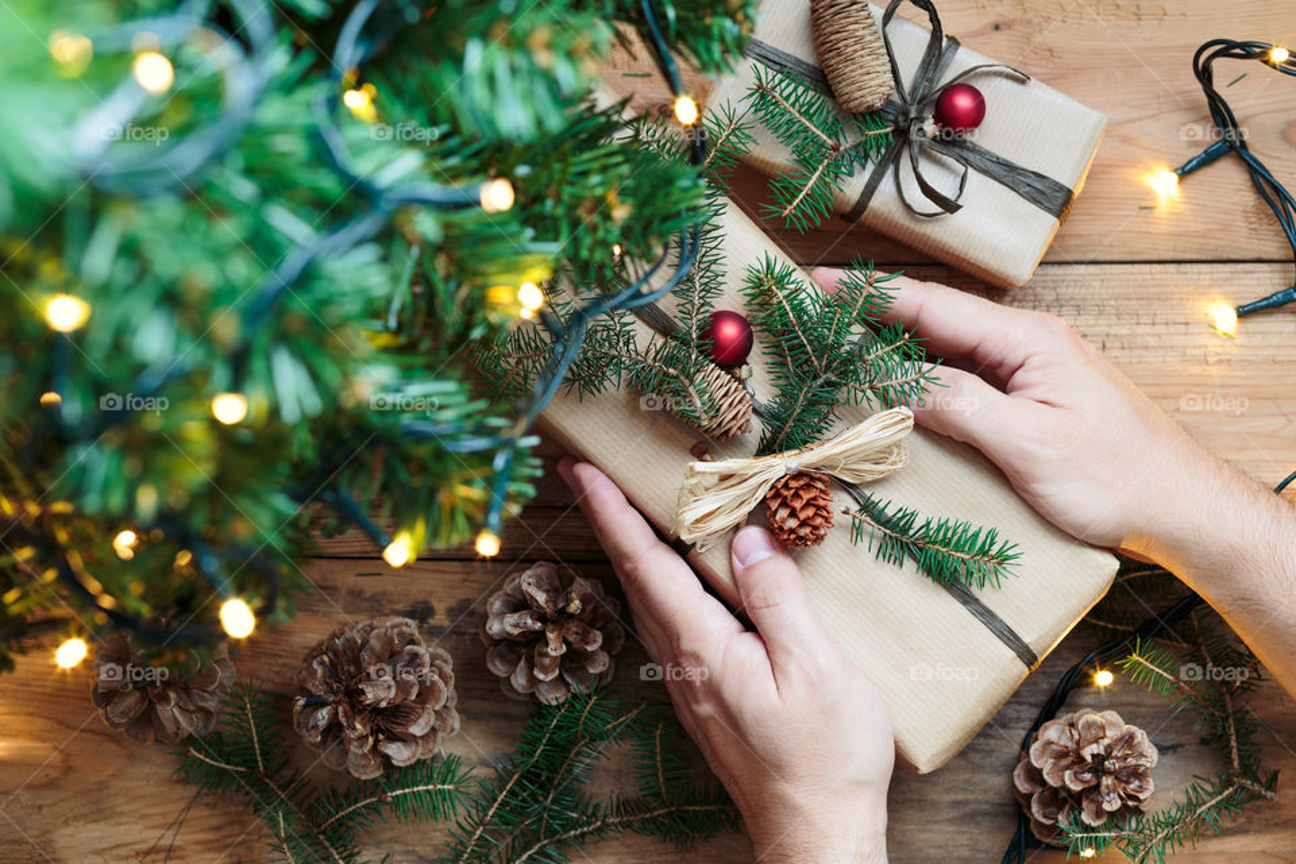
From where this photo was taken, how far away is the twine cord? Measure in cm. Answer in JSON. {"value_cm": 40}
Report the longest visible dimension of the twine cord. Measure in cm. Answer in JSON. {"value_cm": 10}
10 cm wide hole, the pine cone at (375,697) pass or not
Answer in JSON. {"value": true}
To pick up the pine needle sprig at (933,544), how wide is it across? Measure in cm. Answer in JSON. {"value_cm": 2}
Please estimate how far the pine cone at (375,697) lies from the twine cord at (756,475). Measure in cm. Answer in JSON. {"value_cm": 18}
